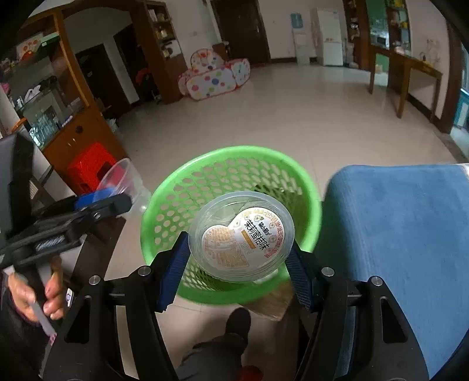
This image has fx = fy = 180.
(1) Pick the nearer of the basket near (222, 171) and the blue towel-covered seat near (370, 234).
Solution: The blue towel-covered seat is closer.
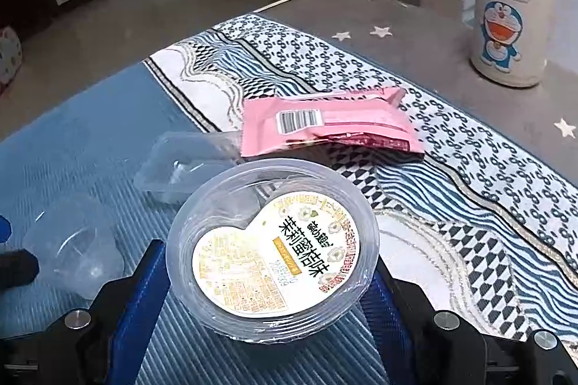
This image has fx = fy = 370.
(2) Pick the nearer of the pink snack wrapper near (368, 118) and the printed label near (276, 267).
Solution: The printed label is closer.
